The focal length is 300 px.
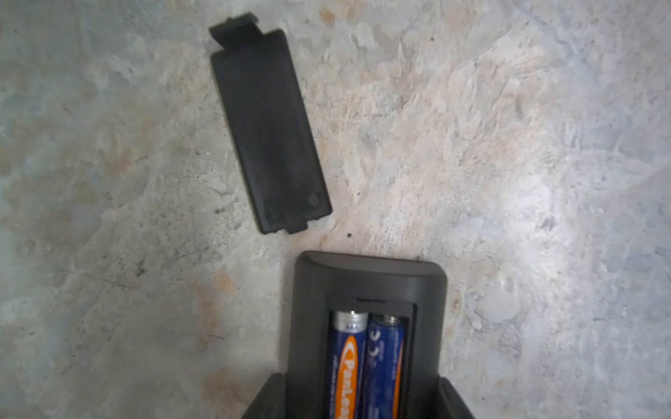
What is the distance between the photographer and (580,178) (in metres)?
0.09

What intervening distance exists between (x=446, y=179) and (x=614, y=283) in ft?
0.20

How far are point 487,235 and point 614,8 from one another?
2.81 inches

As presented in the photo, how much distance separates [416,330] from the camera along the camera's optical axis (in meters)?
0.08

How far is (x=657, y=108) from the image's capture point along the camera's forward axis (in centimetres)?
8.4

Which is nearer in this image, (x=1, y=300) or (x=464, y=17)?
(x=464, y=17)

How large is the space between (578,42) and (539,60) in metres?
0.01

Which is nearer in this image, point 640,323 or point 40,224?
point 640,323

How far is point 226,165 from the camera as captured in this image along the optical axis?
99 millimetres

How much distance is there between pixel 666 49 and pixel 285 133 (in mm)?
114

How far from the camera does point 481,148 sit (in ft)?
0.30

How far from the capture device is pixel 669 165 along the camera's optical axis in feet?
0.28

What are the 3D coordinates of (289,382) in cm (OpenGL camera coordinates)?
(-1.3, -4.7, -8.8)

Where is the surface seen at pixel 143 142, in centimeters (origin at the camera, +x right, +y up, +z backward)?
(-6.2, 2.0, -10.2)

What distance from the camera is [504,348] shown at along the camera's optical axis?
0.300 ft

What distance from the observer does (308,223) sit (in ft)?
0.31

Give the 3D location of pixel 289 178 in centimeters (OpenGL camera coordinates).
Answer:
(-1.4, 0.9, -9.4)

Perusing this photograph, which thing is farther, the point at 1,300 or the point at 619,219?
the point at 1,300

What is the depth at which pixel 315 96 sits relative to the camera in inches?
3.75

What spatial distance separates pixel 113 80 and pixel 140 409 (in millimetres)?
103

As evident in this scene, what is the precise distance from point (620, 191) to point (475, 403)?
0.08 meters
